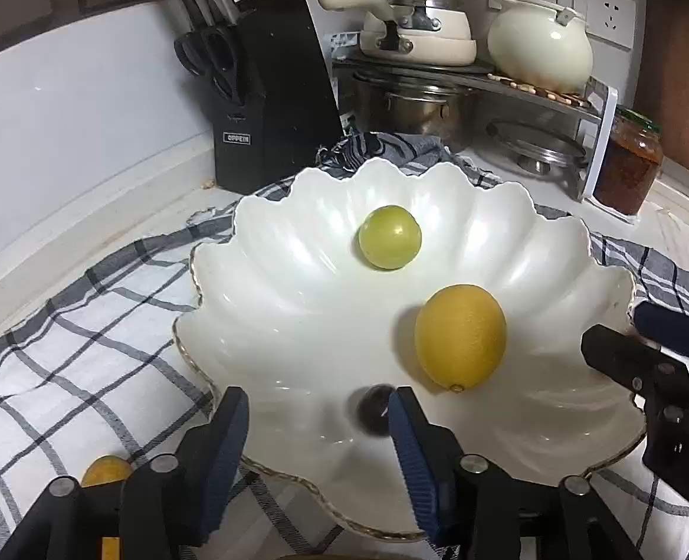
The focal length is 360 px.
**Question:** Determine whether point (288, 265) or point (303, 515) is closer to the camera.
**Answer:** Point (303, 515).

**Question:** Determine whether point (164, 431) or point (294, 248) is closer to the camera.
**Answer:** Point (164, 431).

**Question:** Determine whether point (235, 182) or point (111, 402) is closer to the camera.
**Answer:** Point (111, 402).

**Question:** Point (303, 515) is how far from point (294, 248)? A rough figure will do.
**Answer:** 19 centimeters.

